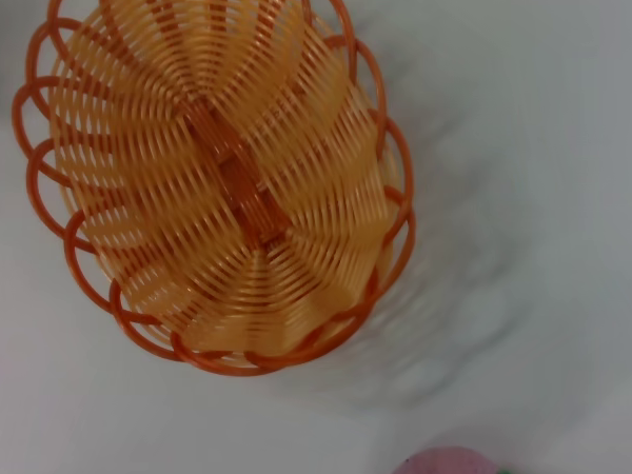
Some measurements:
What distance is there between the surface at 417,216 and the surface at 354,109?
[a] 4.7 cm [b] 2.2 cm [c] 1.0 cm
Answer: a
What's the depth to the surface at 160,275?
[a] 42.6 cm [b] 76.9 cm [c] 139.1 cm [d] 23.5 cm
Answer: d
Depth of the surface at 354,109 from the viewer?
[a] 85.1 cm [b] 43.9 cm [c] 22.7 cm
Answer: c
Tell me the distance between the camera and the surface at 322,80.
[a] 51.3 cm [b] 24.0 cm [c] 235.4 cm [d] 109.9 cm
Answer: b
